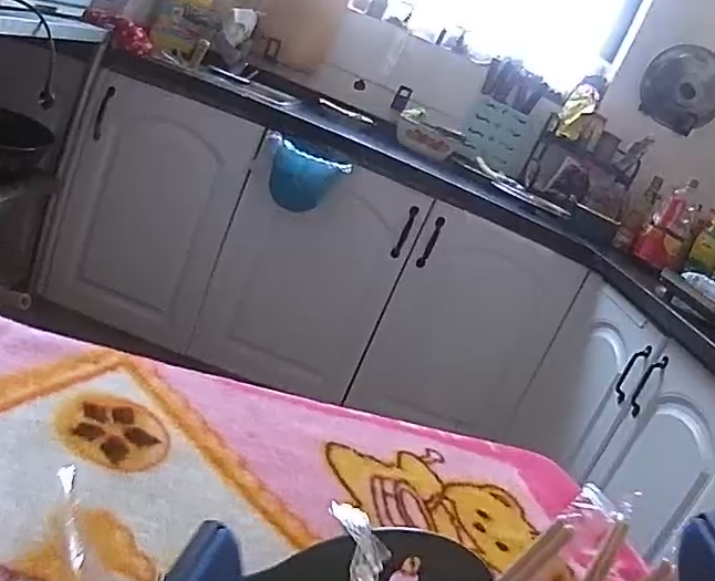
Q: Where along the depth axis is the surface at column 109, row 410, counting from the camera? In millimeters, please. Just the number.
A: 506
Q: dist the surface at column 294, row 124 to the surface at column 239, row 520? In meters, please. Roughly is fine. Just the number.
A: 1.15
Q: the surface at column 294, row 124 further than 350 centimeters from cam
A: Nope.
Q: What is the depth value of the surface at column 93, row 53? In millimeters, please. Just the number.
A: 1389
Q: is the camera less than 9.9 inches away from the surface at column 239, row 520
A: Nope.
